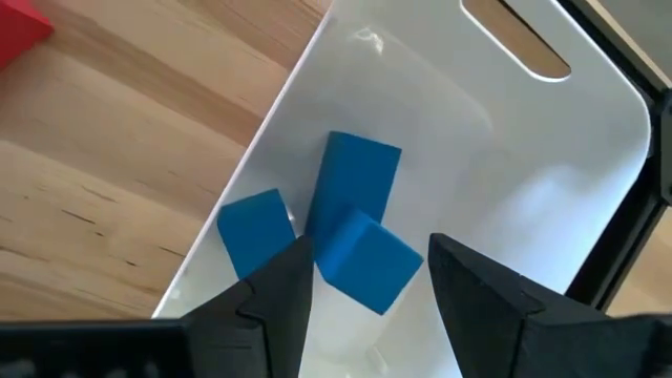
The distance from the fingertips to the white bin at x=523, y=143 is 5.5 inches.
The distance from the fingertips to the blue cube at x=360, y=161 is 2.5 inches.
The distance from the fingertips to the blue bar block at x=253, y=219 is 2.6 inches.
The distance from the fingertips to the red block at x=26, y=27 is 6.1 inches.
